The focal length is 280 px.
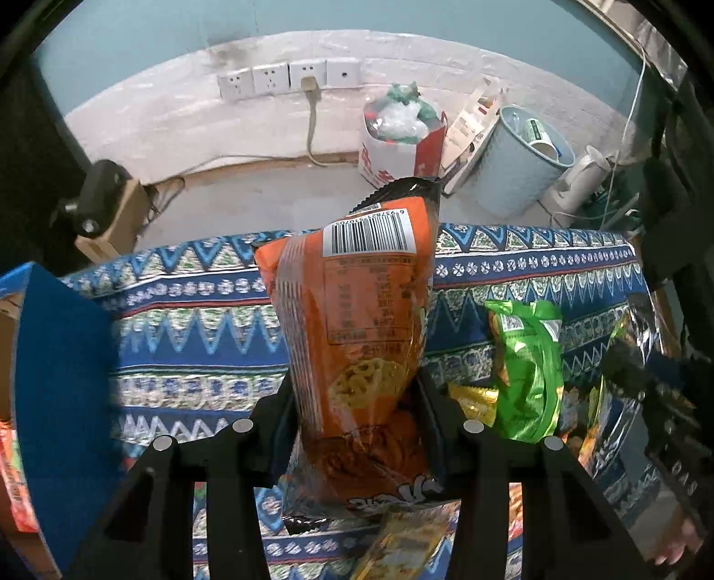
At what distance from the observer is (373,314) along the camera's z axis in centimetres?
8.8

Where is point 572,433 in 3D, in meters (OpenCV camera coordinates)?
(0.184, 0.120, 0.162)

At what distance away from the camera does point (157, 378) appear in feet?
0.532

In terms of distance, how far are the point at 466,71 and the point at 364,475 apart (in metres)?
0.804

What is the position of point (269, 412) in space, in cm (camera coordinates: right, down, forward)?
(-2.8, 3.9, 8.0)

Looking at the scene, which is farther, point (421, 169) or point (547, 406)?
point (421, 169)

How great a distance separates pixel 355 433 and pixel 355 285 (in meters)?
0.048

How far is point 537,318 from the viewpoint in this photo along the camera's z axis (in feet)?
0.592

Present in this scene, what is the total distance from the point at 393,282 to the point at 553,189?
1101mm

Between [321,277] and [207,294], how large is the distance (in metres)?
0.147

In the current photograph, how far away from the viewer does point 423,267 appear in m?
0.101

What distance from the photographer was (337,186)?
0.748m

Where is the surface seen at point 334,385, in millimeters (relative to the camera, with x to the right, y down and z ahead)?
(-7, 30, 83)

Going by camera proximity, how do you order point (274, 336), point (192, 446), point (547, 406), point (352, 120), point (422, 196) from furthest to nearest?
point (352, 120)
point (274, 336)
point (547, 406)
point (422, 196)
point (192, 446)

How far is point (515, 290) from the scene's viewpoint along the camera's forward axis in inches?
8.94

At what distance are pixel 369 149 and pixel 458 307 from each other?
0.473 metres

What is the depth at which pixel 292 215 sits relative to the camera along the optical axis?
2.321ft

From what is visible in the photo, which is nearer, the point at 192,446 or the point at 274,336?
the point at 192,446

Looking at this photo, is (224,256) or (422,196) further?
(224,256)

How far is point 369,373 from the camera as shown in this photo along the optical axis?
0.084 meters

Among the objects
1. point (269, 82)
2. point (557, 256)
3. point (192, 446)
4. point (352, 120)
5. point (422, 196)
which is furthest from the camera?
point (352, 120)

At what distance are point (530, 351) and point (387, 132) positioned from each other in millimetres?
503

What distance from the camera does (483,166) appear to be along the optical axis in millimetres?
686
